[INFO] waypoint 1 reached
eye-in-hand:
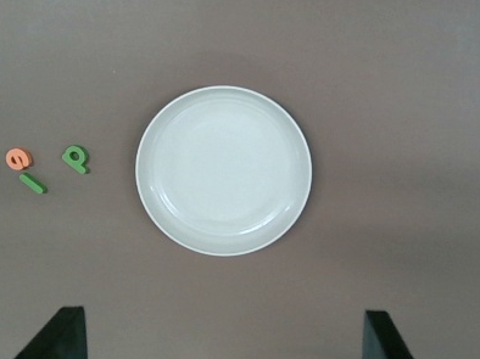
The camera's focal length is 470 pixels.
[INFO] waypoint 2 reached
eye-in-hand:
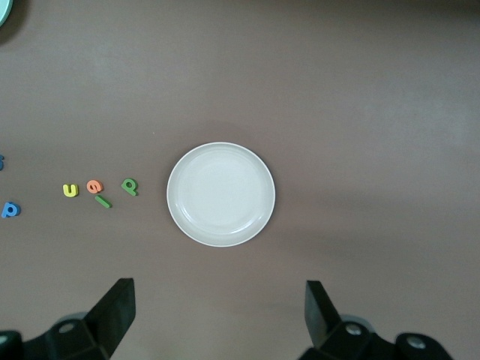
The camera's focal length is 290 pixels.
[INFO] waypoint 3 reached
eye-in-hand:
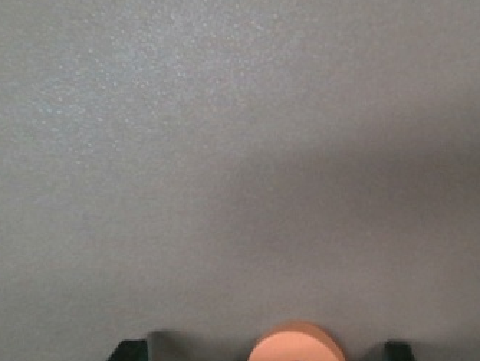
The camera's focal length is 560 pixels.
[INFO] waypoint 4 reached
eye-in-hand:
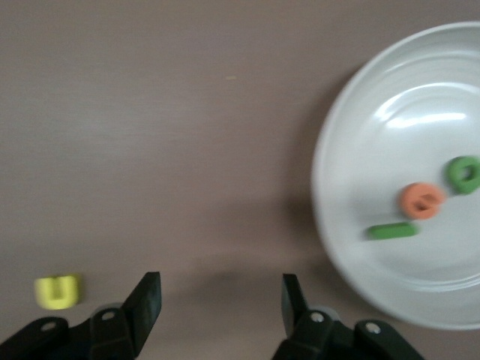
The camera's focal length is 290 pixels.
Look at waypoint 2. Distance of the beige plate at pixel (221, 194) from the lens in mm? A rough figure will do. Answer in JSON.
{"value_mm": 551}
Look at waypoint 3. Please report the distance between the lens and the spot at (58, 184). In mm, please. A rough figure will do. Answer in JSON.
{"value_mm": 165}
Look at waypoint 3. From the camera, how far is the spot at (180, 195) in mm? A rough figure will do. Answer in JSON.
{"value_mm": 157}
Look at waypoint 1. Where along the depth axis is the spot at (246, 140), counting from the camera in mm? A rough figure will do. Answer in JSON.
{"value_mm": 541}
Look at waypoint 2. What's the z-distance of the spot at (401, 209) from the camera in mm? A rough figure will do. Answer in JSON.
{"value_mm": 558}
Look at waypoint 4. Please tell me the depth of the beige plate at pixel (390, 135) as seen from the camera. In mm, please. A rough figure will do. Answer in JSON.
{"value_mm": 204}
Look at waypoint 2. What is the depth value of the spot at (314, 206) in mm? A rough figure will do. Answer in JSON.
{"value_mm": 559}
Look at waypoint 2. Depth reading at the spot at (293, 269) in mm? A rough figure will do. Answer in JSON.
{"value_mm": 584}
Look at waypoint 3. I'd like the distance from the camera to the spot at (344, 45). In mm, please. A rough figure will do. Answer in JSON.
{"value_mm": 143}
